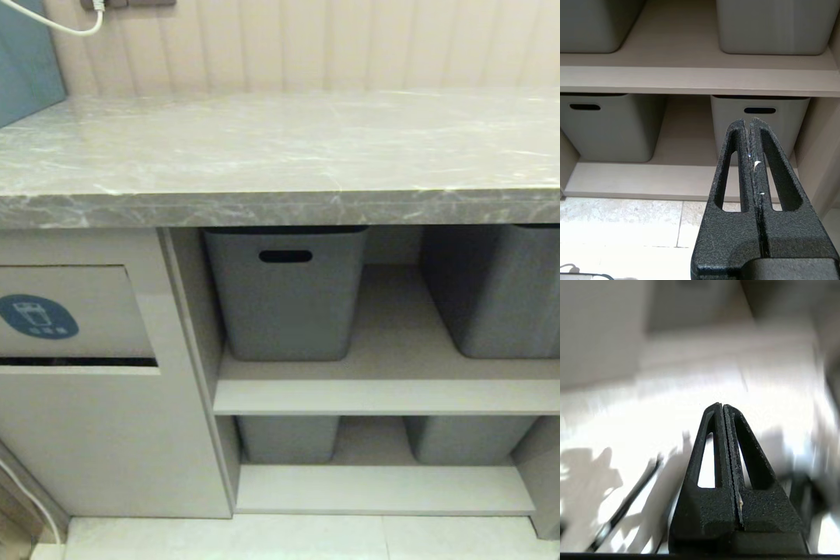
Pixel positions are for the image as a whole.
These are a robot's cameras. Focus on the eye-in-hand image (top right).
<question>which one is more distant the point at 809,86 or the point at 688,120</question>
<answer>the point at 688,120</answer>
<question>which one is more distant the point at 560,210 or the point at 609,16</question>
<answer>the point at 560,210</answer>
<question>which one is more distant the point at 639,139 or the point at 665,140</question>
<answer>the point at 665,140</answer>
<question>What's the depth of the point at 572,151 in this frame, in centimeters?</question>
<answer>about 92.3 centimetres</answer>
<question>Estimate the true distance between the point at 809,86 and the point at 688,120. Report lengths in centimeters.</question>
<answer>about 58.5 centimetres</answer>
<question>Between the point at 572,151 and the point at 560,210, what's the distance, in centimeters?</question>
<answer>about 18.4 centimetres</answer>
